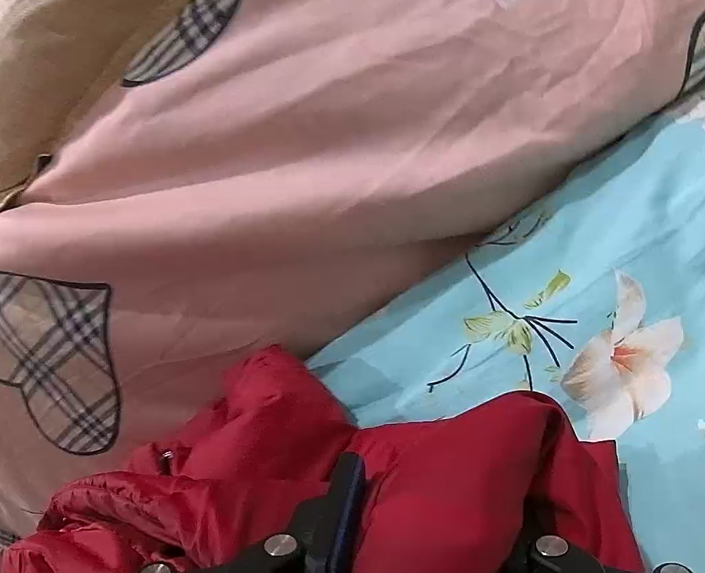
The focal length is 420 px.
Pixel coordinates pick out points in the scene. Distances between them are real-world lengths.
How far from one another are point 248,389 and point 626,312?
0.632 ft

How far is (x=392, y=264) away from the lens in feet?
0.832

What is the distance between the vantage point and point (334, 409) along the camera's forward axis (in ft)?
0.729

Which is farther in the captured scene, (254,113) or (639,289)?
(254,113)

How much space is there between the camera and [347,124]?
0.217m

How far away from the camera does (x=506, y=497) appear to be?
7.9cm

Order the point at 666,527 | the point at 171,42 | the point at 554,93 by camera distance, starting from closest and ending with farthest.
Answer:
the point at 666,527 → the point at 554,93 → the point at 171,42

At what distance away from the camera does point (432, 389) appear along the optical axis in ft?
0.680

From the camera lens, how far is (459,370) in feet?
0.668

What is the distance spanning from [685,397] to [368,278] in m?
0.186

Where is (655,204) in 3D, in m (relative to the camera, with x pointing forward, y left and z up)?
(0.169, -0.146, 0.047)

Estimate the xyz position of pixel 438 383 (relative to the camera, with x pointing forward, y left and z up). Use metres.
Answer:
(0.208, -0.044, -0.049)

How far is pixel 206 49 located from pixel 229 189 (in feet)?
0.310

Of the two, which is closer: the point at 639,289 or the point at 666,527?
the point at 666,527

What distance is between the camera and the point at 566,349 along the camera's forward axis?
170mm

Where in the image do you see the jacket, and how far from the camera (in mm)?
[457,484], 82 mm

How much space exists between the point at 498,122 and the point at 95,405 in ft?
1.158

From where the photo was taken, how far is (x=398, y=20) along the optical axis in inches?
7.93
